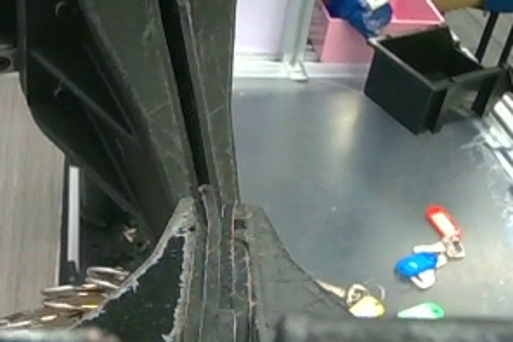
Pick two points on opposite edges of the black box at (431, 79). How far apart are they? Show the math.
Physical span ≈ 18.0 cm
Edges: (364, 90), (510, 68)
Span in the image = √((510 − 364)² + (90 − 68)²) = 148 px
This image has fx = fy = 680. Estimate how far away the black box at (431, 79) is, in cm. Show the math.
Distance from the camera = focal length × physical span / span in the image = 680 × 18.0 / 148 = 82.7 cm
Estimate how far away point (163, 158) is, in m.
0.162
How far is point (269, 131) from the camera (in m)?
0.808
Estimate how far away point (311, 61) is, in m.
0.945
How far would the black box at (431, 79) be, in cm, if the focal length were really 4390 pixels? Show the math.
Distance from the camera = focal length × physical span / span in the image = 4390 × 18.0 / 148 = 533.9 cm
